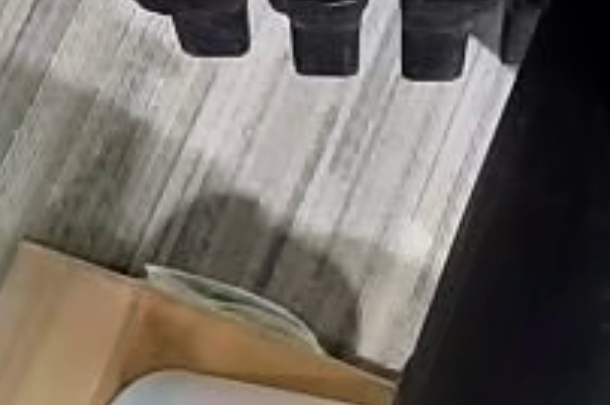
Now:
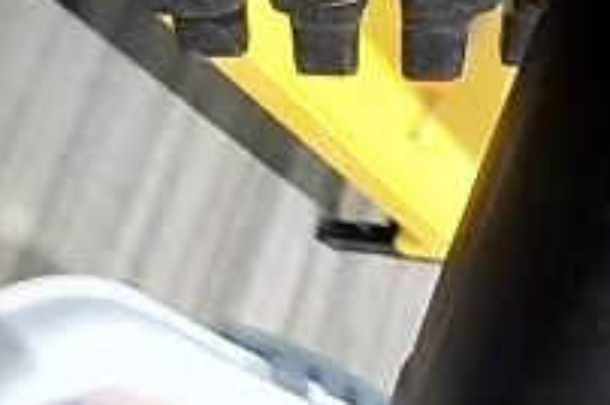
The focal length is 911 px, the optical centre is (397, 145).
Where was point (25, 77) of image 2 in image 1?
[427, 99]
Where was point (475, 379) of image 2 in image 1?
on the gripper
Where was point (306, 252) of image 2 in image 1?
out of view
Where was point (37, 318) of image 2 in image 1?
out of view
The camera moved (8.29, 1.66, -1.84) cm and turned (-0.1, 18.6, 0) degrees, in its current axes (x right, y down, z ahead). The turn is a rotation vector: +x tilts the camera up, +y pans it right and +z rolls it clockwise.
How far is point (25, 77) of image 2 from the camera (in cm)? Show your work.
Same point in image 1: (427, 99)
Lens distortion: small
Corrected for the turn = (427, 99) rotated by (0.1, -18.6, 0) degrees = (123, 95)
Disparity in x = 123 - 25 = 98 px
Pixels from centre = 123 - 397 = -274 px
Depth = (focal length * move right - pixels from centre * move ahead) / disparity = (911 * 8.29 - (-274) * (-1.84)) / 98 = (7552.19 - 504.16) / 98 = 7048.03 / 98 = 71.9 cm
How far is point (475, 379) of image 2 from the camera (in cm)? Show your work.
Same point in image 1: it moves with the camera, so can't triangulate
Estimated depth: about 7.5 cm
